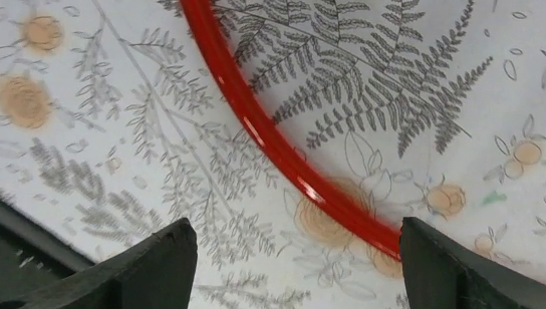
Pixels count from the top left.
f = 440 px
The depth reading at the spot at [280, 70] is 0.211m.
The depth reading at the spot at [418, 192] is 0.216m.
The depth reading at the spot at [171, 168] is 0.235m.
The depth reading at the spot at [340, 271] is 0.235m.
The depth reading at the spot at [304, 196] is 0.220m.
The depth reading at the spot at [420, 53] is 0.198m.
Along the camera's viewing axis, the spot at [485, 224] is 0.214m out.
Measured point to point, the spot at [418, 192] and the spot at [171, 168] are 0.130m apart.
